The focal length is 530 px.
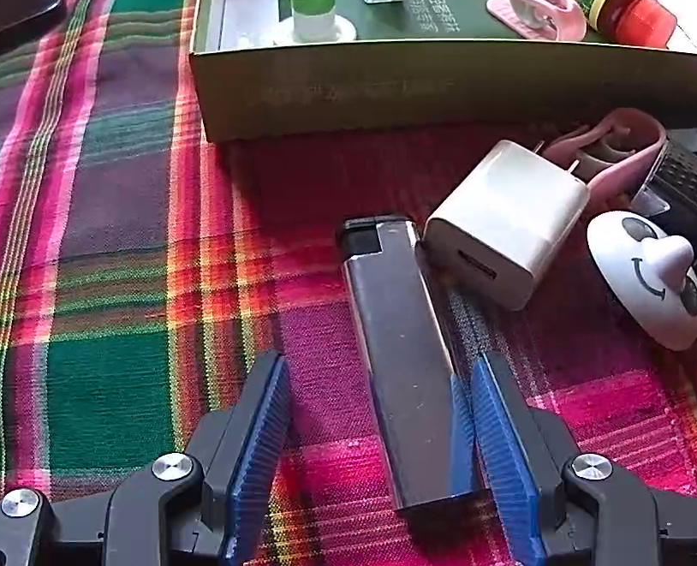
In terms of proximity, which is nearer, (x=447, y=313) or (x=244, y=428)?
(x=244, y=428)

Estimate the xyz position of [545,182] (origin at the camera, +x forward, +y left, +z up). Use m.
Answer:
(0.138, -0.055, 0.027)

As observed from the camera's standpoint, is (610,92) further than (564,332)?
Yes

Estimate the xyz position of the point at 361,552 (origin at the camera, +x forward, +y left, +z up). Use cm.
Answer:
(10.9, -0.2, -6.2)

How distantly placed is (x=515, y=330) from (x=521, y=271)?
21 mm

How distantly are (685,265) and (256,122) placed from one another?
135 mm

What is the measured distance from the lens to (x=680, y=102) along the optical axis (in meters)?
0.17

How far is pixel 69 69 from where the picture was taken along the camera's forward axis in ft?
0.63

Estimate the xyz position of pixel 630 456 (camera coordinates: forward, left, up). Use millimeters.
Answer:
(118, -72, -47)

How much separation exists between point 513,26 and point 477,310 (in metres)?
0.14

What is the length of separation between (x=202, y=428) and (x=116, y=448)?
0.142ft

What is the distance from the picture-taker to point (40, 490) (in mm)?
113

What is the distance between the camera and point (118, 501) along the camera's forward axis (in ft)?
0.24

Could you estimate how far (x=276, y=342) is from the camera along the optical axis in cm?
13.6

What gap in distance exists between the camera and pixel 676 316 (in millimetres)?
119

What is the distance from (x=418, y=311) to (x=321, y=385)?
0.099 feet

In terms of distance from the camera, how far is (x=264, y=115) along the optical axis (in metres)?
0.16

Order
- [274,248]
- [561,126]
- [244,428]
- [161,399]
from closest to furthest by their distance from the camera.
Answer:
[244,428], [161,399], [274,248], [561,126]

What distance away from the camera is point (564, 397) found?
0.13 m

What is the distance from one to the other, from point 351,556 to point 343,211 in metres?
0.10

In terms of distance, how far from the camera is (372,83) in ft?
0.50

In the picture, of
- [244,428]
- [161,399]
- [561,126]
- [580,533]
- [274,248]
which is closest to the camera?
[580,533]

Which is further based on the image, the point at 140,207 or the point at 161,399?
the point at 140,207
